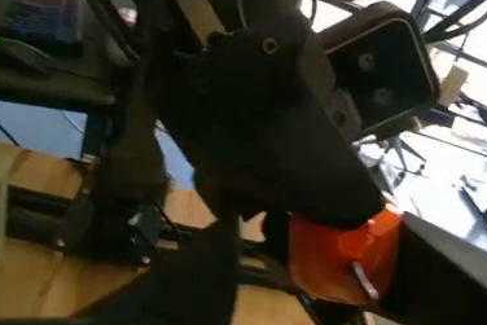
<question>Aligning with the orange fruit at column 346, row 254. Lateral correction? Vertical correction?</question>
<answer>Right 0.2 inches, then down 0.0 inches</answer>
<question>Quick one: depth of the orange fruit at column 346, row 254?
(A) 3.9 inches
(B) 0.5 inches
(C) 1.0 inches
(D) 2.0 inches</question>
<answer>(A)</answer>
